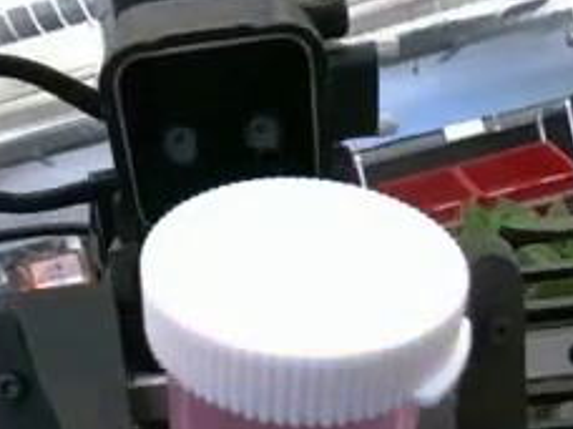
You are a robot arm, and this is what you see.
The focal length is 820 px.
In reality, the ribbed white cap near (305,277) is 2.6 cm wide.
The distance between the lens and the ribbed white cap near (305,277) is 6.9 cm.
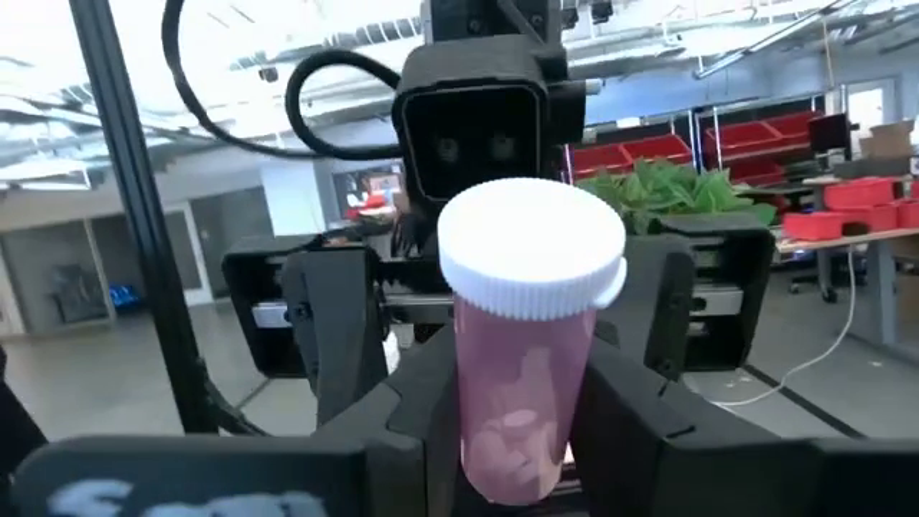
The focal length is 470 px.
The distance between the lens and the ribbed white cap near (532,234) is 7.1 cm.
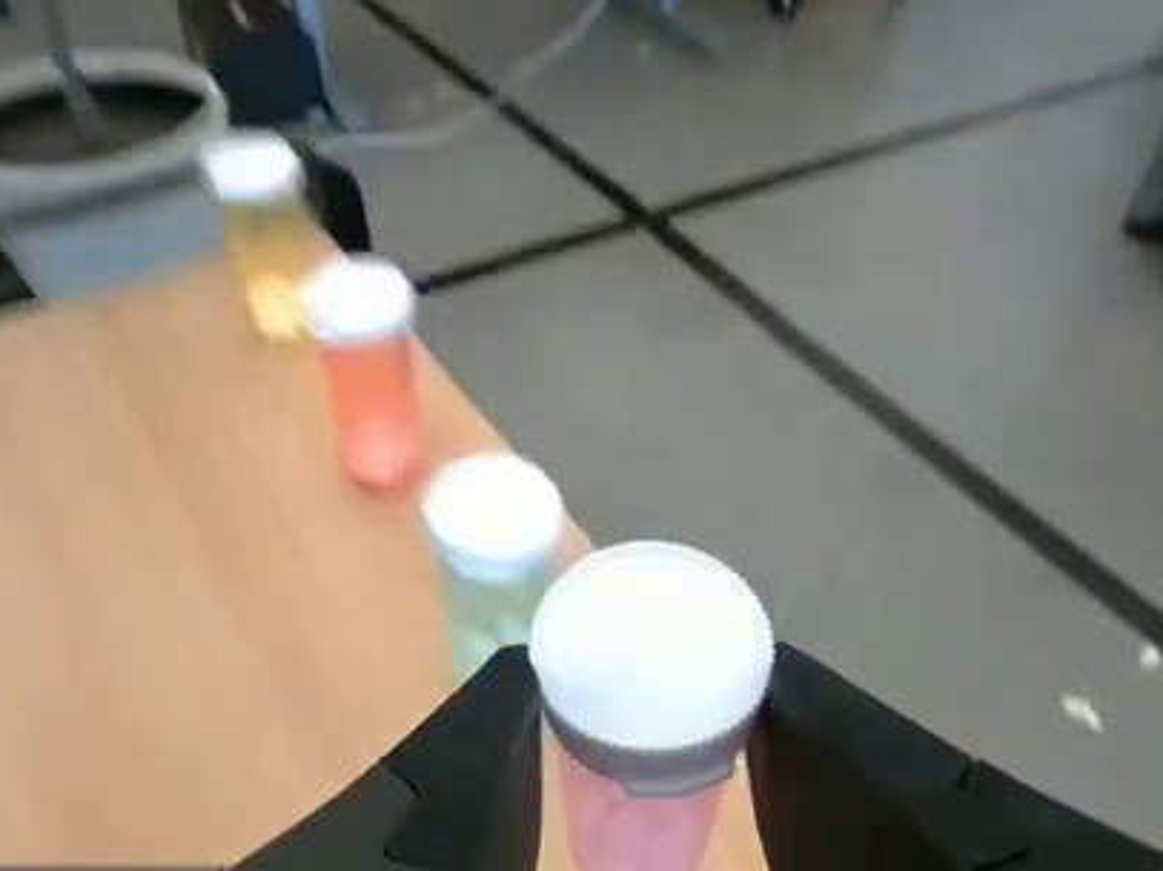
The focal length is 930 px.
The distance between the lens and the pink bottle near (356,290) is 23.0 cm.
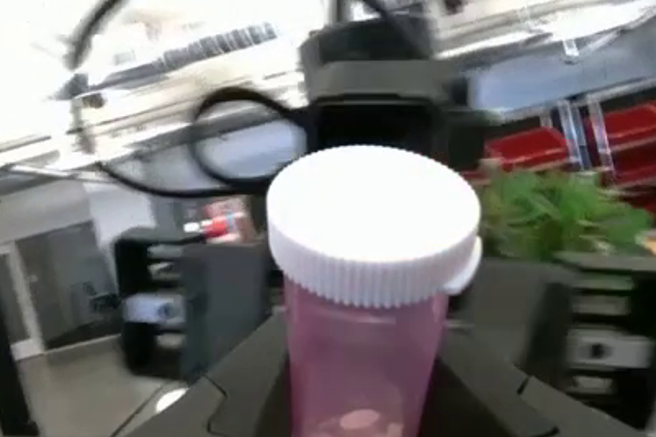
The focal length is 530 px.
The distance between the lens and the ribbed white cap near (373,210) is 6.7 cm.
